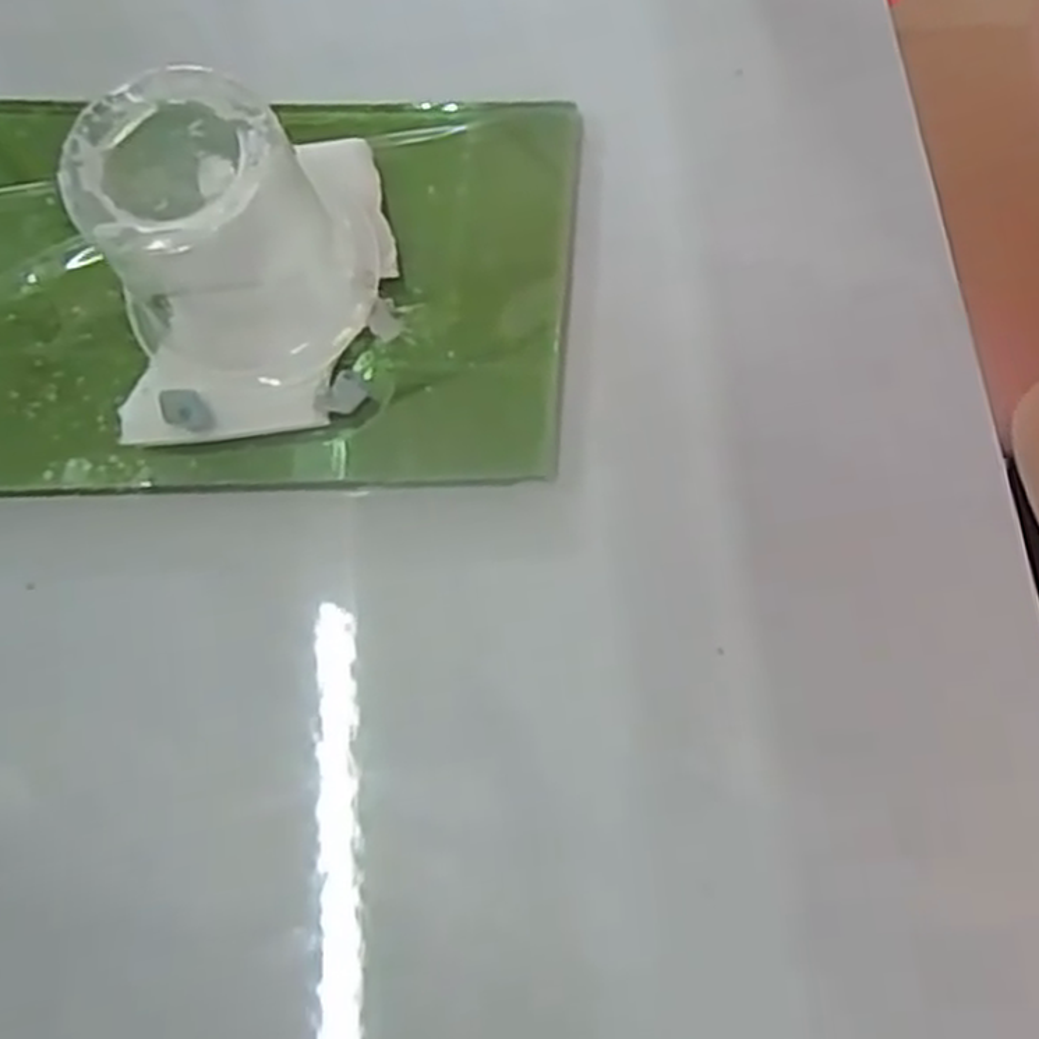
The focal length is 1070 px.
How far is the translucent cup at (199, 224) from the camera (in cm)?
14.8
